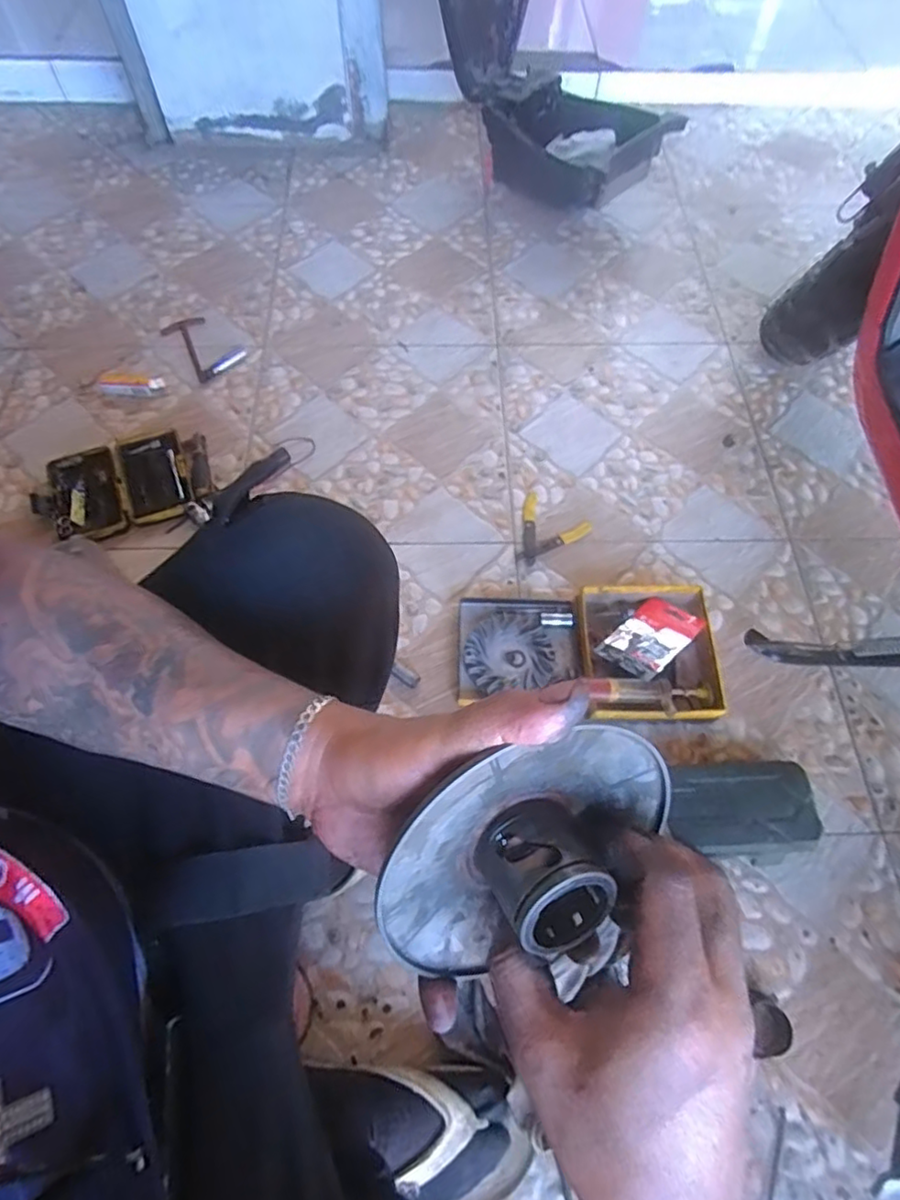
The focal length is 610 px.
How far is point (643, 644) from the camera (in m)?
0.793
